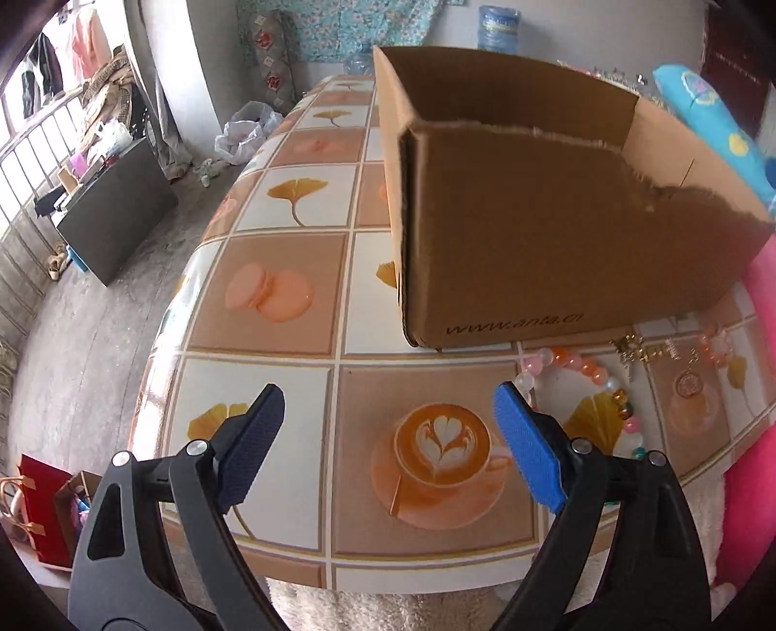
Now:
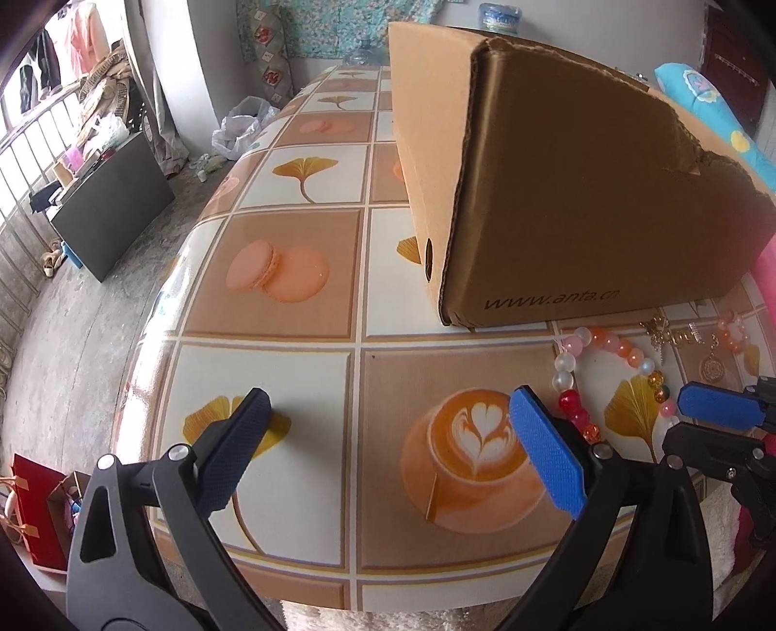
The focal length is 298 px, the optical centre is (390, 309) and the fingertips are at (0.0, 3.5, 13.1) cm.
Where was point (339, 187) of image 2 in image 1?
[328, 210]
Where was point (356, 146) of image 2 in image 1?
[346, 166]
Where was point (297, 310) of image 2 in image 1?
[286, 329]
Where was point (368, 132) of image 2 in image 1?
[359, 151]
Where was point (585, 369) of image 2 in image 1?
[546, 387]
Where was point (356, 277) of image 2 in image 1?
[338, 299]
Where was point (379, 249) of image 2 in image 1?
[360, 273]
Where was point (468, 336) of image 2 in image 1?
[435, 355]
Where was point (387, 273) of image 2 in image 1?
[366, 296]
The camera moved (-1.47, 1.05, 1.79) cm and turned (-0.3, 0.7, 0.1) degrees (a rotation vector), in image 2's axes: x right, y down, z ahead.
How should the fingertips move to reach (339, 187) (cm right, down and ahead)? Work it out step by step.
Match in image 1: (328, 210)
Lens distortion: too large to triangulate
Depth by eye ~ 20.1 cm
Right of the camera ~ -3.7 cm
Down from the camera ~ -8.8 cm
Offset = (right, down, depth) - fingertips = (-3.7, -8.8, 20.1) - (0.0, 3.5, 13.1) = (-3.7, -12.3, 7.0) cm
Would the fingertips close on that exact spot? no
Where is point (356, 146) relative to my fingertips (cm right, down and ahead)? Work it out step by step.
Match in image 1: (346, 166)
Lens distortion: too large to triangulate
Depth by eye ~ 24.0 cm
Right of the camera ~ -3.1 cm
Down from the camera ~ -14.7 cm
Offset = (right, down, depth) - fingertips = (-3.1, -14.7, 24.0) - (0.0, 3.5, 13.1) = (-3.1, -18.2, 10.9) cm
Would the fingertips close on that exact spot? no
